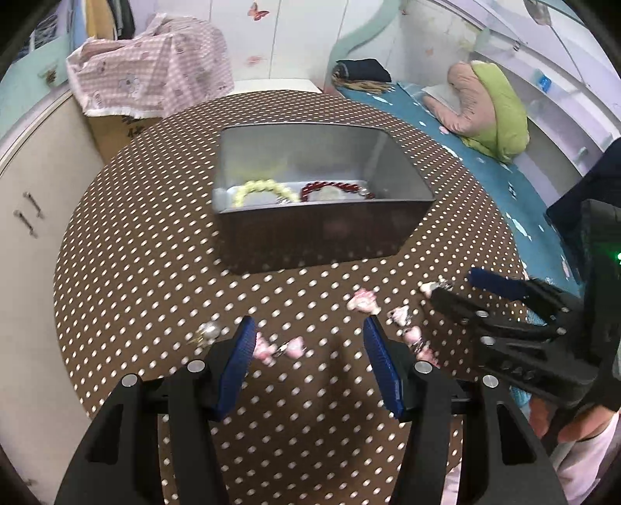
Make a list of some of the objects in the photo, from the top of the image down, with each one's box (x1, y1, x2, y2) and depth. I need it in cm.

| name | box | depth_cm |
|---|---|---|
| dark folded clothing | [333, 59, 391, 83] | 108.7 |
| pink pillow | [423, 62, 496, 137] | 91.4 |
| dark brown box | [212, 123, 434, 273] | 14.0 |
| yellow bead bracelet | [233, 179, 300, 208] | 21.1 |
| red bead bracelet | [300, 181, 375, 202] | 22.0 |
| pink hair tie | [347, 288, 381, 315] | 17.0 |
| pink hair tie | [388, 305, 413, 327] | 16.6 |
| pink hair tie | [402, 326, 422, 345] | 15.8 |
| pink hair tie | [253, 332, 277, 366] | 14.2 |
| pink hair tie | [284, 336, 305, 360] | 14.4 |
| pink hair tie | [416, 342, 439, 368] | 15.3 |

